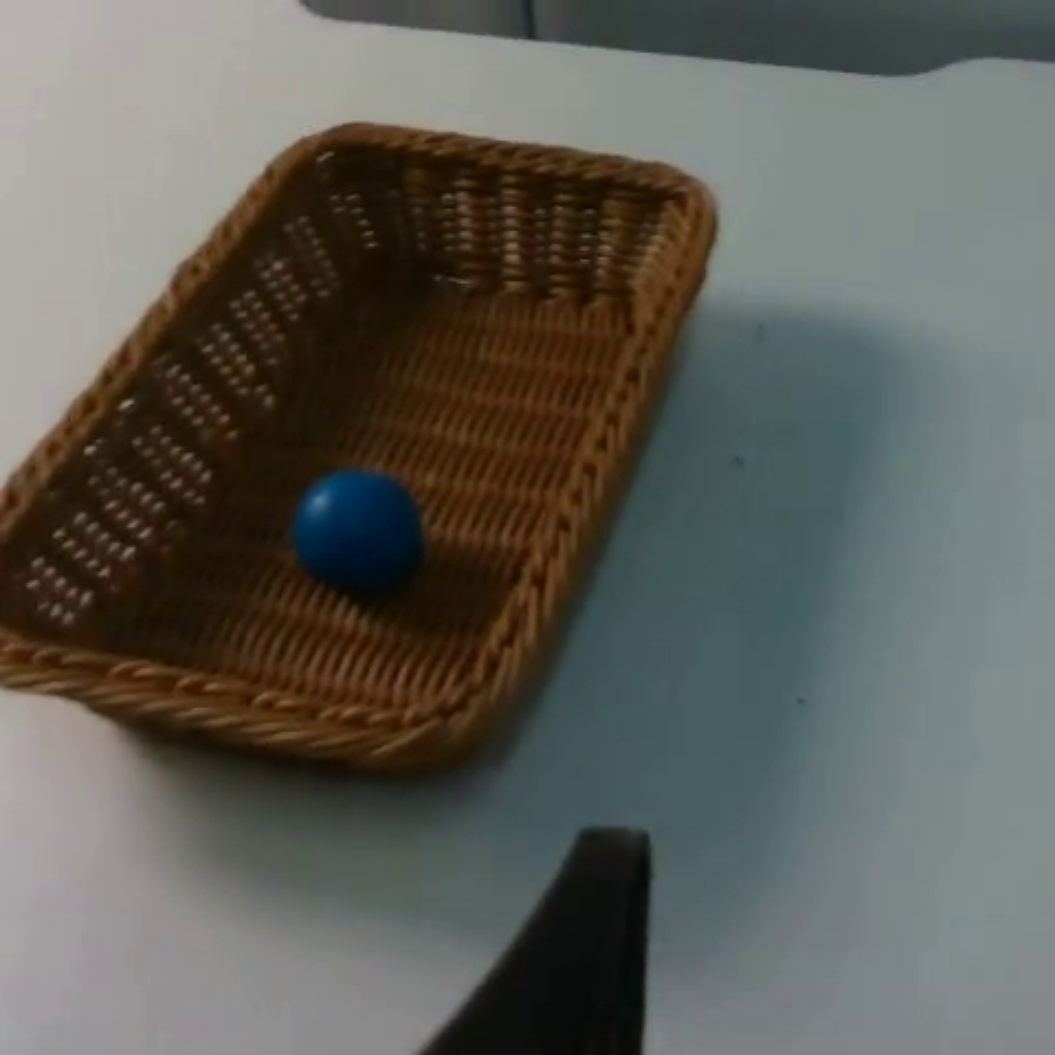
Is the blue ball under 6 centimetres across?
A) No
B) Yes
B
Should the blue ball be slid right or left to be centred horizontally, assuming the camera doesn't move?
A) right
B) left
A
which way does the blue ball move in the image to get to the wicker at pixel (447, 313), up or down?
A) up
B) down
A
